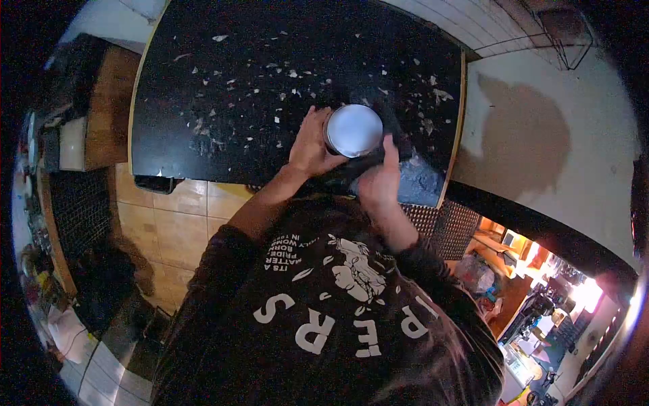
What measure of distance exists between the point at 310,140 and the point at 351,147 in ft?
0.37

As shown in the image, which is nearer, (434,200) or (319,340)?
(319,340)

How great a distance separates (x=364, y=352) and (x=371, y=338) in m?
0.02

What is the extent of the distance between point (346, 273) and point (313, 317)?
80 mm

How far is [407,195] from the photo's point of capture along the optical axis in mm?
536

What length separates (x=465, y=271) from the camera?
1819 millimetres

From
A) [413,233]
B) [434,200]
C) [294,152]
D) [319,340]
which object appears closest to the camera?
[319,340]

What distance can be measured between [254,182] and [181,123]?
0.24 metres

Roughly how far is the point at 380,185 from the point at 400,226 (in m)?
0.07

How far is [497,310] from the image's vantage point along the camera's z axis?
1531 millimetres

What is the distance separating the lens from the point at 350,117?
30.3 cm

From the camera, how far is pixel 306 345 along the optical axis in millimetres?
142

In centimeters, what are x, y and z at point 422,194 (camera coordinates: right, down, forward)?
(25.9, -3.6, 54.4)

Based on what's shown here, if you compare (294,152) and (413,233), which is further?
(294,152)

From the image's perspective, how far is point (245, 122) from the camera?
0.40m

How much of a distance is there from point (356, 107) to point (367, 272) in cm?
24.3

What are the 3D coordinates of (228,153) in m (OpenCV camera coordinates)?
(-0.229, -0.122, 0.418)

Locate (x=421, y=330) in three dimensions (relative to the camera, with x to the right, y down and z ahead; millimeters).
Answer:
(92, 123, 167)

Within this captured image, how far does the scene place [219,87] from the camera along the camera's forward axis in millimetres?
357

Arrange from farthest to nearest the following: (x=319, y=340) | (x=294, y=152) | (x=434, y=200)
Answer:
1. (x=434, y=200)
2. (x=294, y=152)
3. (x=319, y=340)

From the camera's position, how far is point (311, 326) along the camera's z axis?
0.517ft

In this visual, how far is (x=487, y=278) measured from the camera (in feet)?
5.14
